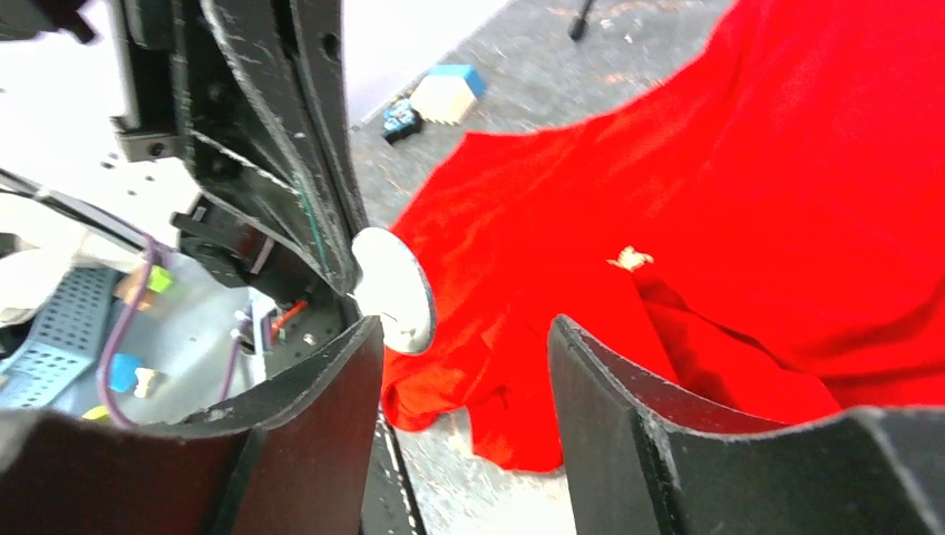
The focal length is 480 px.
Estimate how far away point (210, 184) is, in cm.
18.3
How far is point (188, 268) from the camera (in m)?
0.701
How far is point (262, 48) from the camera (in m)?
0.146
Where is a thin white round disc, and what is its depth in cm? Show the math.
Pixel: (391, 294)
Opposite edges: (360, 232), (423, 350)
Apparent size = sqrt((423 - 360)^2 + (350 - 232)^2) = 134 px
Physical size ≈ 4.3 cm
Distance from the camera = focal length * physical size / apparent size = 480 * 4.3 / 134 = 15.4 cm
